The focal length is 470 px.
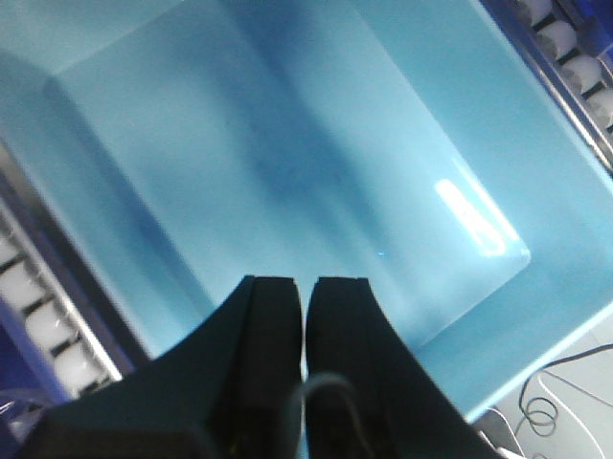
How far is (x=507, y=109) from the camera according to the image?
275 millimetres

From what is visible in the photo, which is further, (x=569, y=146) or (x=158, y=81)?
(x=158, y=81)

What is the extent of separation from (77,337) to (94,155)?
120mm

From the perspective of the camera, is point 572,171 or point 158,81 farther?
point 158,81

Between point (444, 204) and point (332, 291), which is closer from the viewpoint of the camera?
point (332, 291)

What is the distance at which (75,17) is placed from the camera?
0.294 m

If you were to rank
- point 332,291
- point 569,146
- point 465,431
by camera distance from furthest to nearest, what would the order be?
point 569,146
point 332,291
point 465,431

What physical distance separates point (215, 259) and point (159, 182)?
0.062m

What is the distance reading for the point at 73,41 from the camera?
1.014ft

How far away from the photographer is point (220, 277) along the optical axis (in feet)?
1.008

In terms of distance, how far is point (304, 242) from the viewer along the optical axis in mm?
307

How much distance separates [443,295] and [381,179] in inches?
3.46

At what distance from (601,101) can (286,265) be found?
0.261 meters

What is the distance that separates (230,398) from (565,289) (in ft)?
0.919

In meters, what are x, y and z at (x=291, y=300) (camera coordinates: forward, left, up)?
(0.106, 0.001, -0.021)

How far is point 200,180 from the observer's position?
1.010 ft

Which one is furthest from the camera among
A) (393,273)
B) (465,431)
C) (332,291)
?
(393,273)

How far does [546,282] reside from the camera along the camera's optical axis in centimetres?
31.1

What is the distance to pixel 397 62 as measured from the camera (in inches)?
12.96

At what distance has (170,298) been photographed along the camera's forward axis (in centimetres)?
30.4

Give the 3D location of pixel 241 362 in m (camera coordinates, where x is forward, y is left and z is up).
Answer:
(0.083, 0.009, -0.027)

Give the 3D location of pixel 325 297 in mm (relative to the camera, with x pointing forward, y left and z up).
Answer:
(104, -7, -20)

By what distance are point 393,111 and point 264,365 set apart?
267 mm
